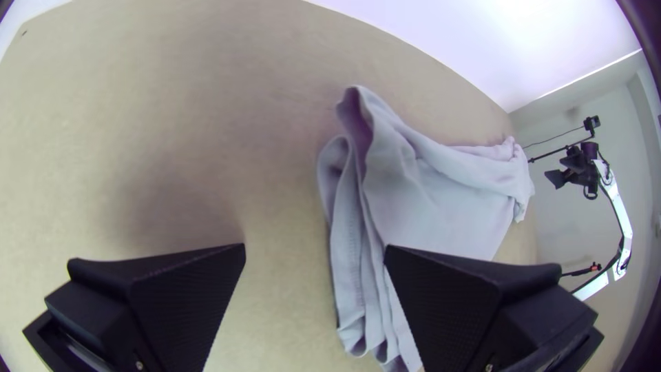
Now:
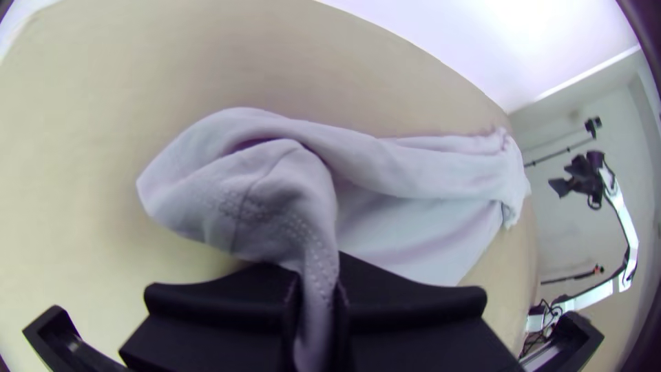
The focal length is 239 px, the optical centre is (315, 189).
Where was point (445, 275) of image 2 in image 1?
hidden
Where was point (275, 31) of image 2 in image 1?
[301, 48]
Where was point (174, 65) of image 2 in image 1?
[197, 92]
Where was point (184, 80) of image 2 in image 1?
[211, 112]
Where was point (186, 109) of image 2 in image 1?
[219, 148]
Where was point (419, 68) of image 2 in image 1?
[434, 80]
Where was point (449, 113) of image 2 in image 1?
[461, 125]
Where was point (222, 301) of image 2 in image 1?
on the gripper
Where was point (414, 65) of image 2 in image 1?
[429, 77]
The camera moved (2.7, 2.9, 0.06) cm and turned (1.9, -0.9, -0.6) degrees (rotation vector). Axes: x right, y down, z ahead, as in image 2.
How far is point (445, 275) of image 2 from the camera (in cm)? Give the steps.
Match in image 1: hidden, so can't triangulate
Depth ≈ 19.8 cm
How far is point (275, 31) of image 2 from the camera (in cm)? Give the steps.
Match in image 1: (301, 48)
Lens distortion: too large to triangulate
Depth ≈ 17.1 cm
